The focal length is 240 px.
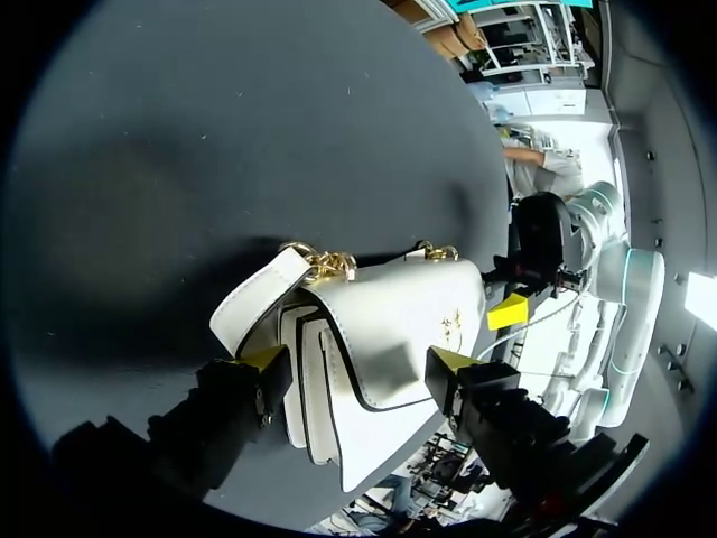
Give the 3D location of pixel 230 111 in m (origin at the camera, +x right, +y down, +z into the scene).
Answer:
(-0.069, -0.084, 0.094)

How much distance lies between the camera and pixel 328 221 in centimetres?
15.1

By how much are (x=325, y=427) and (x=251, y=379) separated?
0.055 m

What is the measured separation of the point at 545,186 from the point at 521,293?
122.3cm

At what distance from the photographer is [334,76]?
0.447 ft

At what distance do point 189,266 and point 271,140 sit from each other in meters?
0.082

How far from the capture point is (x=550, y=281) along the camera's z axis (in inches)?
7.44

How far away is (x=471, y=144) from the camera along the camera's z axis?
33.4 cm

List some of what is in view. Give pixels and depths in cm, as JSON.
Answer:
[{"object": "white bag", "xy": [387, 326], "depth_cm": 10.6}]

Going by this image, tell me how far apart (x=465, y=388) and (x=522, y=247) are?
0.248m

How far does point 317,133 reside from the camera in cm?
13.6

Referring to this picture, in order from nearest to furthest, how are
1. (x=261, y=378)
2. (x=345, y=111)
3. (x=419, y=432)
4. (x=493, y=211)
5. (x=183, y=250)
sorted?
(x=261, y=378) → (x=183, y=250) → (x=345, y=111) → (x=419, y=432) → (x=493, y=211)

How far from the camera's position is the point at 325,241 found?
0.495 feet

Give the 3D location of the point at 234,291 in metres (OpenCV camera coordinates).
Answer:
(-0.053, 0.011, 0.091)

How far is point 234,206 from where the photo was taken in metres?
0.108

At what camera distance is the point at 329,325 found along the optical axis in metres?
0.091

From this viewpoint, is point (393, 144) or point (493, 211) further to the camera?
point (493, 211)

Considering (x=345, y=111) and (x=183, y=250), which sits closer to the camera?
(x=183, y=250)
